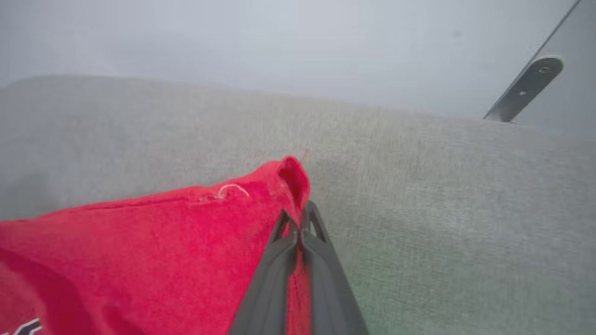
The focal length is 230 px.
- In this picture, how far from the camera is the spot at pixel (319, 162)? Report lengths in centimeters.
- 19.1 cm
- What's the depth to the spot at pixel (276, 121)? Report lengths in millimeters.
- 223 mm
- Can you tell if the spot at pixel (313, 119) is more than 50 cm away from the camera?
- no
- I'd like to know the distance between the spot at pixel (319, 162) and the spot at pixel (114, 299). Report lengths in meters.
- 0.185 m
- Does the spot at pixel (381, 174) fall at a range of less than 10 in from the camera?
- yes
